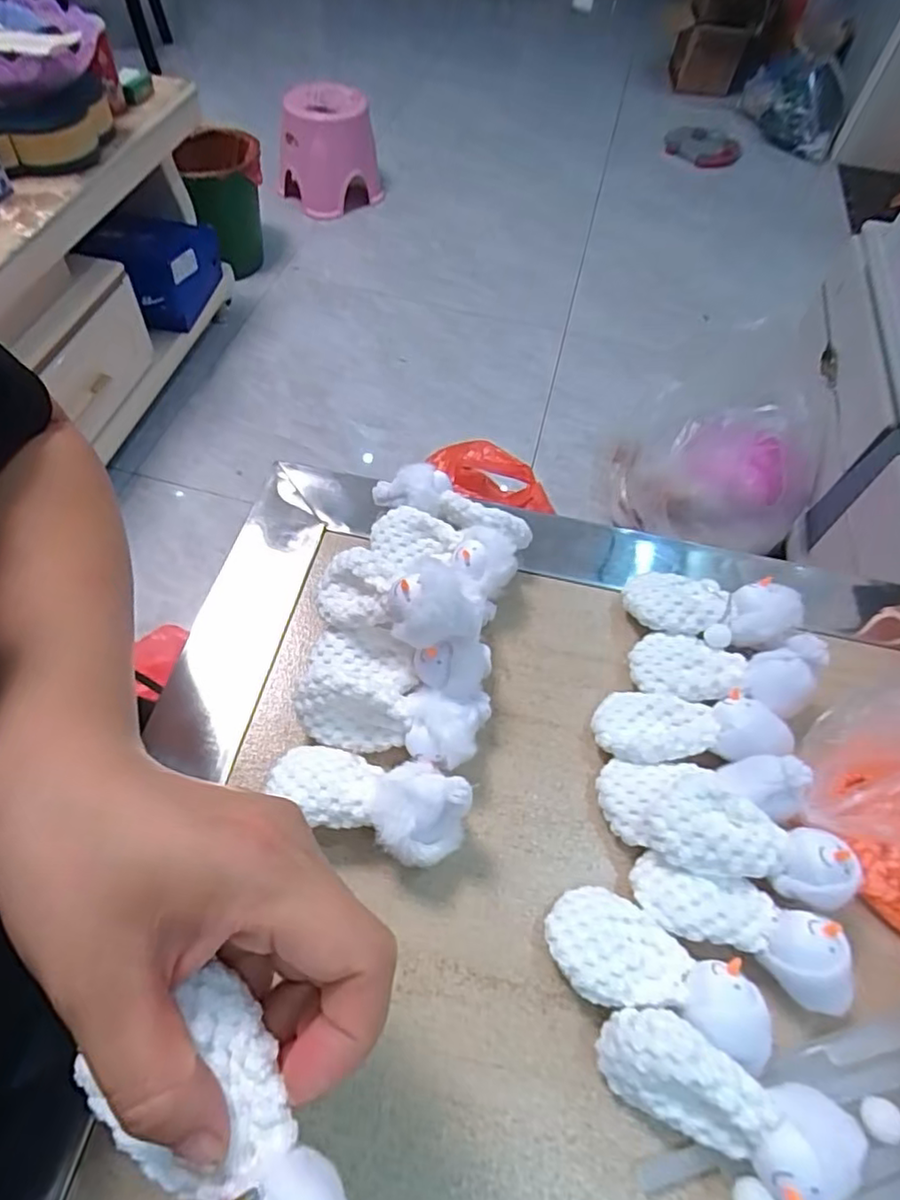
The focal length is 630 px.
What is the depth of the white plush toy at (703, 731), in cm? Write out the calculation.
Edge pixels: (591, 727), (789, 728)
True span: about 9.7 cm
Apparent span = sqrt((789 - 591)^2 + (728 - 727)^2) = 198 px
Depth = focal length * true span / apparent span = 630 * 9.7 / 198 = 30.9 cm
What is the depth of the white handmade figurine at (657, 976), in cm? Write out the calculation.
Edge pixels: (544, 919), (772, 1033)
True span: about 10.1 cm
Apparent span = sqrt((772 - 544)^2 + (1033 - 919)^2) = 255 px
Depth = focal length * true span / apparent span = 630 * 10.1 / 255 = 25.0 cm
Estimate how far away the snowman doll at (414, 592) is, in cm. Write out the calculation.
Edge pixels: (320, 586), (488, 614)
True span: about 8.3 cm
Apparent span = sqrt((488 - 320)^2 + (614 - 586)^2) = 170 px
Depth = focal length * true span / apparent span = 630 * 8.3 / 170 = 30.8 cm
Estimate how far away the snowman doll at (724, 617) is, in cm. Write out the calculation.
Edge pixels: (623, 606), (804, 615)
True span: about 9.8 cm
Apparent span = sqrt((804 - 623)^2 + (615 - 606)^2) = 181 px
Depth = focal length * true span / apparent span = 630 * 9.8 / 181 = 34.1 cm
